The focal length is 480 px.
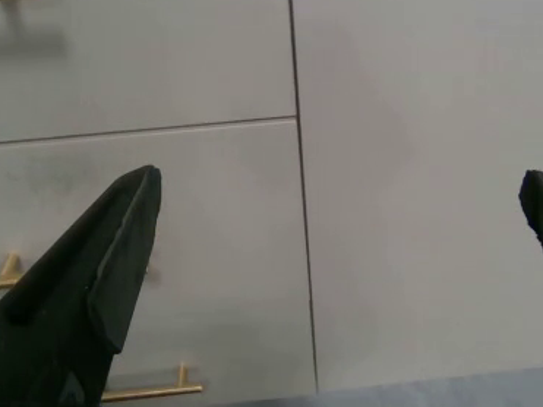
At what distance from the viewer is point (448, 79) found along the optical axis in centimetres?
34.4

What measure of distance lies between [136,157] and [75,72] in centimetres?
7.7

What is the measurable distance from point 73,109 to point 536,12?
0.32 meters

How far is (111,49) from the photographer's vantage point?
31.3 centimetres

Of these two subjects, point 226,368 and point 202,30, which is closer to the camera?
point 202,30

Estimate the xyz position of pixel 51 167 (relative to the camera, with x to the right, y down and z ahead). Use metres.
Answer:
(-0.167, -0.028, 0.380)

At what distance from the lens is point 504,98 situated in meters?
0.36

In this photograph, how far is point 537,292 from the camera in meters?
0.58

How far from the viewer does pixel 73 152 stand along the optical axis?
0.37 m

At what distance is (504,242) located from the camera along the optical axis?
0.50 m

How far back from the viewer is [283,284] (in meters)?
0.53

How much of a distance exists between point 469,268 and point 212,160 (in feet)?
1.08

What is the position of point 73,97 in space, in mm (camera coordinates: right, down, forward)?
(-134, -73, 337)

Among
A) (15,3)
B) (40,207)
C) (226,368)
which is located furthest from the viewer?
(226,368)

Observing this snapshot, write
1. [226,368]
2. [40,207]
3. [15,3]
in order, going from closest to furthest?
1. [15,3]
2. [40,207]
3. [226,368]

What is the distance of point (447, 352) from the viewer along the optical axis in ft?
2.22

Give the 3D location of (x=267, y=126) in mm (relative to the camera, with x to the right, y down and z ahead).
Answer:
(-3, -58, 365)

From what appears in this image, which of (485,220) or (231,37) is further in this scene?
(485,220)

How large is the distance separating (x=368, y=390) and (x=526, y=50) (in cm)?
57.1

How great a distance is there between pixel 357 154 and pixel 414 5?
130 mm

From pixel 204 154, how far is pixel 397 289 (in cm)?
29.8

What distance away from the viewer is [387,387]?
73.5 centimetres

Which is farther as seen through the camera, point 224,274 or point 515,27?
point 224,274
